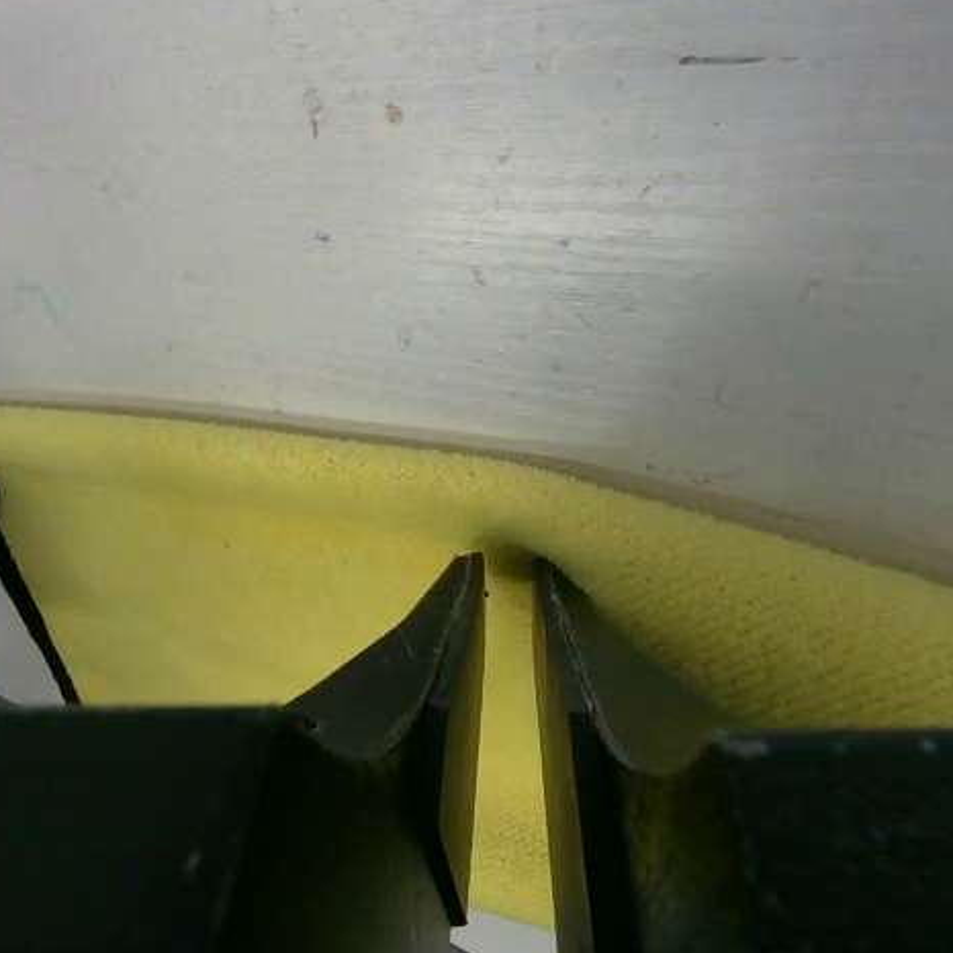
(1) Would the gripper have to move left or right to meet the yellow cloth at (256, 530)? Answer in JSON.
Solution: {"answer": "left"}
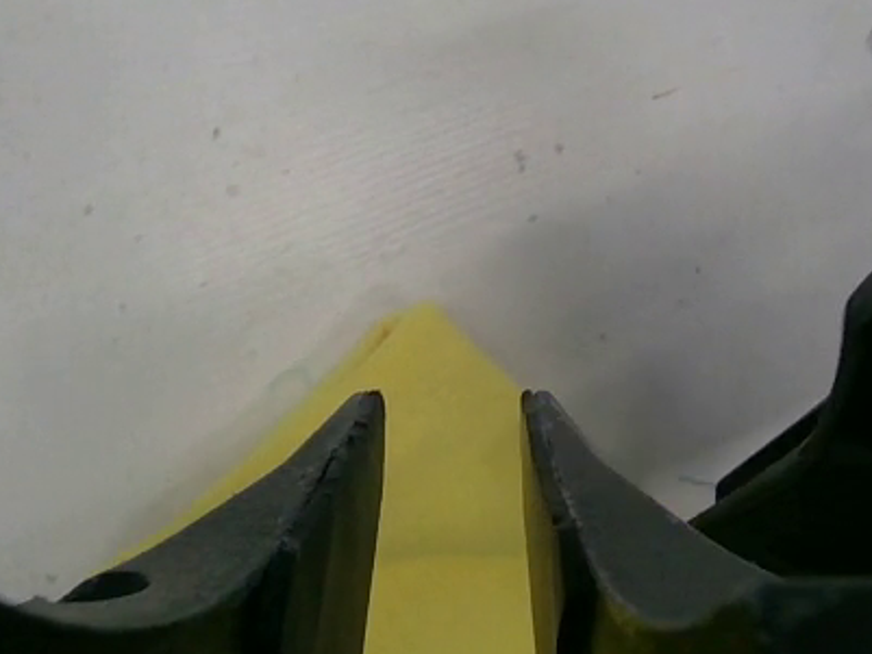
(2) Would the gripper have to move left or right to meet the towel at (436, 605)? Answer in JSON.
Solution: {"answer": "left"}
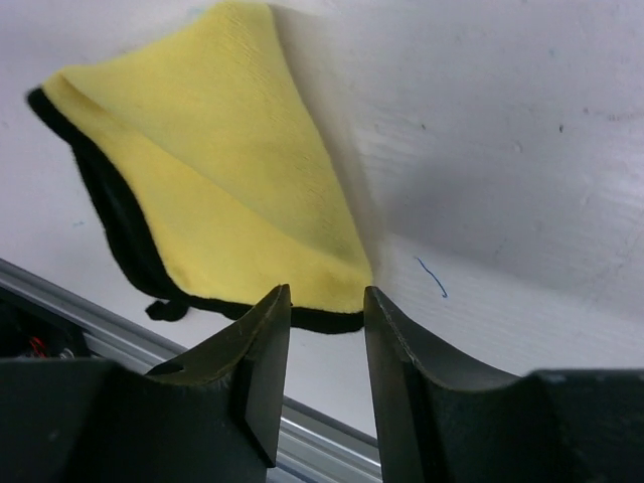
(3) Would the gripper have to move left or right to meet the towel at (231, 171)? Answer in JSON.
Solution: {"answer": "left"}
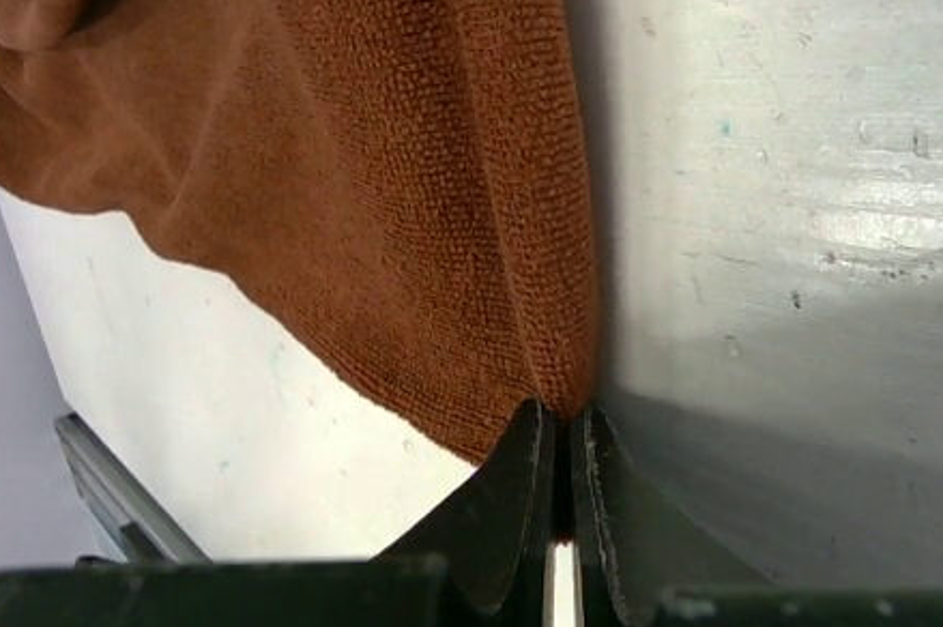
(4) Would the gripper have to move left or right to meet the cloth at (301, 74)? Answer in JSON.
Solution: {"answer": "left"}
